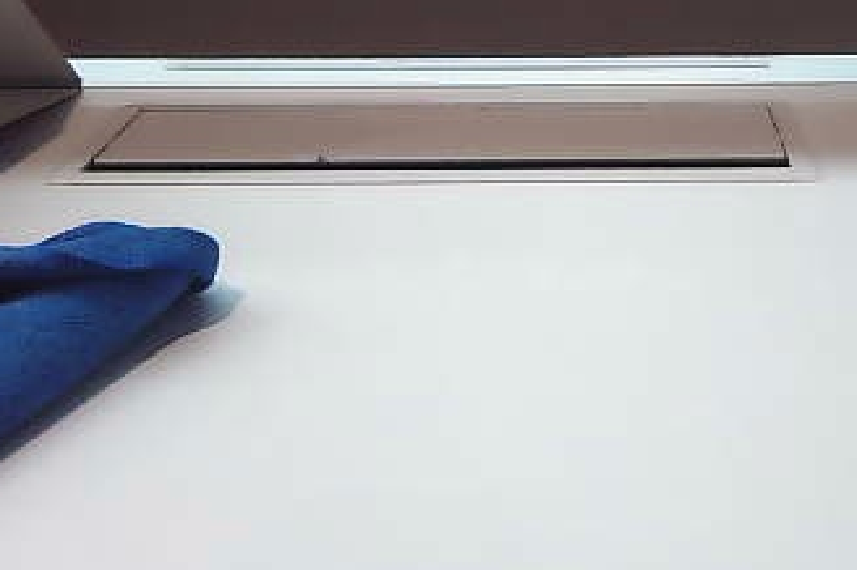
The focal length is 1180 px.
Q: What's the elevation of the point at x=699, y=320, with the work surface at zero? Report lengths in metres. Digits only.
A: 0.000
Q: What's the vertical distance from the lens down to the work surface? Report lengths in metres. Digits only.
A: 0.243
